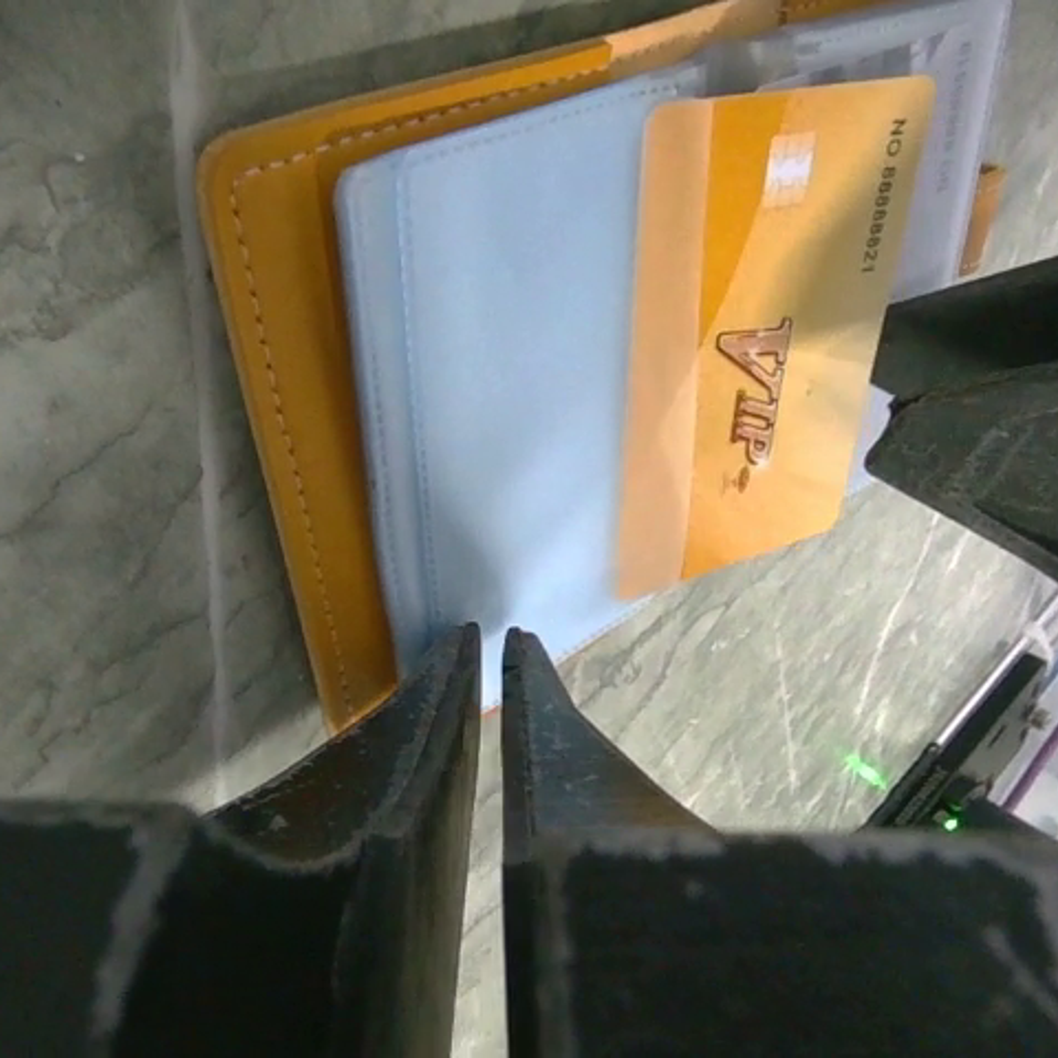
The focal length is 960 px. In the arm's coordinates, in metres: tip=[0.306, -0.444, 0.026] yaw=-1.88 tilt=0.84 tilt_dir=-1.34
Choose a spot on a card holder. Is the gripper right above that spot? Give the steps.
Card holder: pixel (488, 214)
Going straight down, the gripper lands at: (448, 619)
Gap right in the image ≈ -0.002 m
Gap up in the image ≈ 0.065 m
Image right, in the arm's axes = (cos(yaw), sin(yaw)) = (cos(-1.88), sin(-1.88)) = (-0.304, -0.953)
Image up, in the arm's axes = (-sin(yaw), cos(yaw)) = (0.953, -0.304)
Move = gap right × image right + gap up × image up = -0.002 × (-0.304, -0.953) + 0.065 × (0.953, -0.304) = (0.063, -0.018) m
New position = tip + move = (0.306, -0.444) + (0.063, -0.018) = (0.369, -0.462) m
Distance to move = √(0.063² + (-0.018)²) = 0.066 m
Lined up (within 0.02 m)? 0.066 ≥ 0.02, so no
